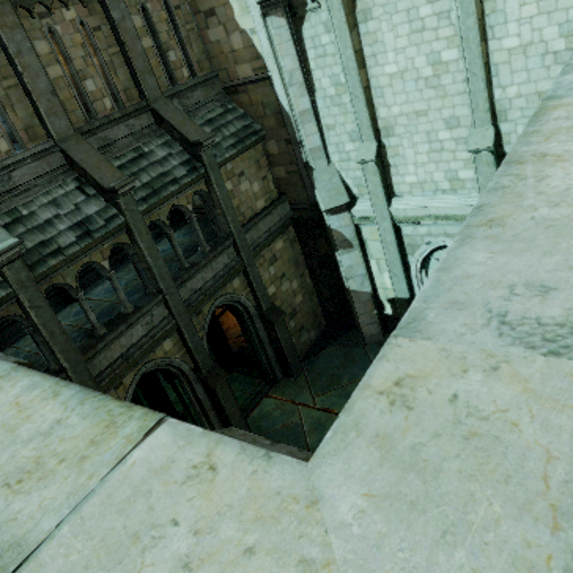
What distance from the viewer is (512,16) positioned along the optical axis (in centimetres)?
1142

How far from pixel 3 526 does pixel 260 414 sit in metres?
16.2

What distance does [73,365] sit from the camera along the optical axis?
1217 cm

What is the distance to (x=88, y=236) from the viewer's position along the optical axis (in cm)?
1234

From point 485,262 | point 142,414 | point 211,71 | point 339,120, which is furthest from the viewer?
point 211,71

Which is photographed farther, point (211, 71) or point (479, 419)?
point (211, 71)

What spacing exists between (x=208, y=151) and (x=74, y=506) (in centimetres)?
1398

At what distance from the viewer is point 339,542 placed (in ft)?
4.86

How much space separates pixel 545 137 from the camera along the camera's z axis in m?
3.50

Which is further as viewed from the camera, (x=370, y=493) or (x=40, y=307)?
(x=40, y=307)

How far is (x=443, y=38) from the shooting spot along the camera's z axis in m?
12.5

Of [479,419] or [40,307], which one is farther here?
[40,307]

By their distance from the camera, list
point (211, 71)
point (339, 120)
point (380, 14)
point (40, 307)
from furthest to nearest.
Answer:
point (211, 71) → point (339, 120) → point (380, 14) → point (40, 307)

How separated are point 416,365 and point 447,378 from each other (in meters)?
0.14

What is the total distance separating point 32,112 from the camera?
1233 cm

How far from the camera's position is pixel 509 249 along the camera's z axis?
8.02 feet

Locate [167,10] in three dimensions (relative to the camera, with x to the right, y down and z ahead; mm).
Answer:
(-3729, -8743, 15338)

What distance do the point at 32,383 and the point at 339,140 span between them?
47.1 feet

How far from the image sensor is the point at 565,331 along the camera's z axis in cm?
187

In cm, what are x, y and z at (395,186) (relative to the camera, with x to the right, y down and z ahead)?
(344, -317, 1550)

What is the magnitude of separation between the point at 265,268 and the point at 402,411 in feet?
51.8

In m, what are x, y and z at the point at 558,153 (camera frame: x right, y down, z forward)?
(1.78, -0.88, 3.21)

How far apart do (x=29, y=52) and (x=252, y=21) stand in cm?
664
